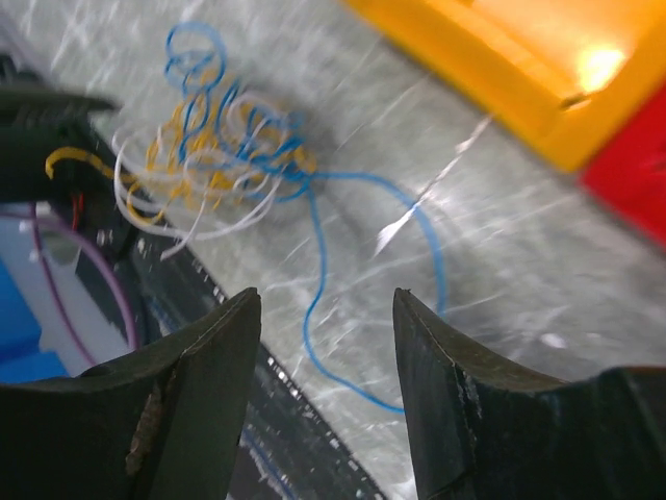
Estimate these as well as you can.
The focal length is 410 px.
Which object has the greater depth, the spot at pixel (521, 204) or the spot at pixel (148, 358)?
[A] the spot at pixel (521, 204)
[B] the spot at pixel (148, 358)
[A] the spot at pixel (521, 204)
